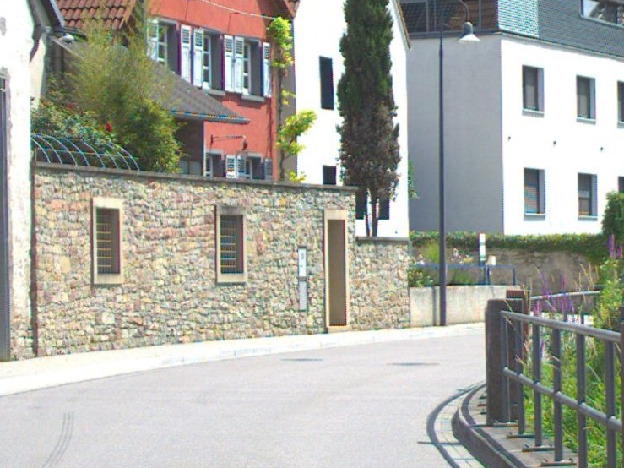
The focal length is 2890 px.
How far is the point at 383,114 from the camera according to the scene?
199 feet

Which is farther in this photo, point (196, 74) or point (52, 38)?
point (196, 74)

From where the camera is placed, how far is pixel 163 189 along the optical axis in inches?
1917

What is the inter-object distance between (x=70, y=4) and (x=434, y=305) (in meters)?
13.3

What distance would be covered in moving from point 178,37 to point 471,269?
15.9 m

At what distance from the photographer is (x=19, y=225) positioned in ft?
141

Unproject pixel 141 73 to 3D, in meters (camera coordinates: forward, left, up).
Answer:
(50.34, 2.96, 2.76)

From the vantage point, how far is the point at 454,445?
82.6ft

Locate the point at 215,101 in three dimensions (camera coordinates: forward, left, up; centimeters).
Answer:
(5327, 177, 241)

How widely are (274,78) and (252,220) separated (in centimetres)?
859

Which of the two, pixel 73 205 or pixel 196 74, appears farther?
pixel 196 74

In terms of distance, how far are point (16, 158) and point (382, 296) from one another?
16713 mm

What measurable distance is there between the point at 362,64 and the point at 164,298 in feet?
59.3

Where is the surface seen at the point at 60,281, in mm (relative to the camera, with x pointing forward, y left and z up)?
(44301, 3847, -720)

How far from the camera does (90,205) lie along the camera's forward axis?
4550cm

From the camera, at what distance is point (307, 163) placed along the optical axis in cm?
6319

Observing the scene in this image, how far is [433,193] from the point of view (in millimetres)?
70184

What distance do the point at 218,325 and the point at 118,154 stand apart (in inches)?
141

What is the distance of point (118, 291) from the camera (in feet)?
153

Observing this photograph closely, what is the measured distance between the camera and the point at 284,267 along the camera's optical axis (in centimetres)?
5415
